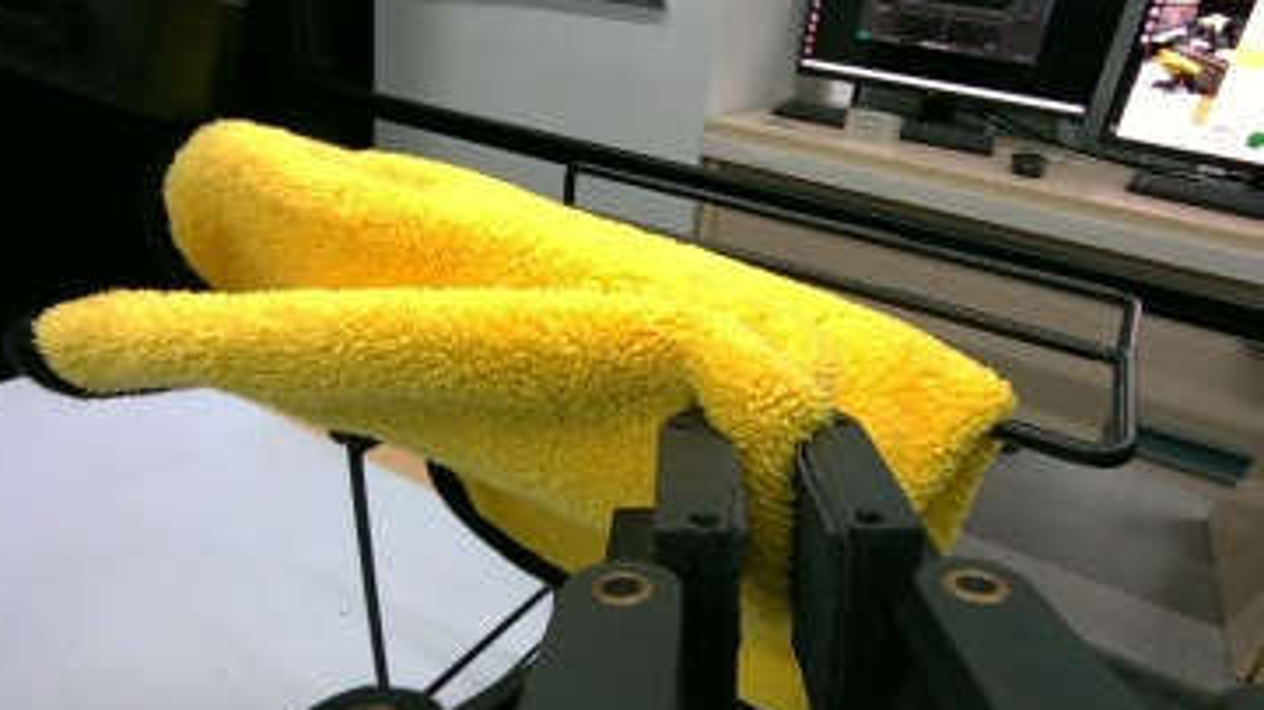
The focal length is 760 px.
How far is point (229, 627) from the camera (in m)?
0.404
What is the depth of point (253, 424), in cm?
57.7
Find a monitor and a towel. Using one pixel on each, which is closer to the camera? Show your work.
Monitor: at (985, 54), depth ≈ 150.7 cm
Towel: at (456, 320), depth ≈ 10.4 cm
Compare the depths: 10.4 < 150.7
Closer to the camera: towel
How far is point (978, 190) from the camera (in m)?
1.213
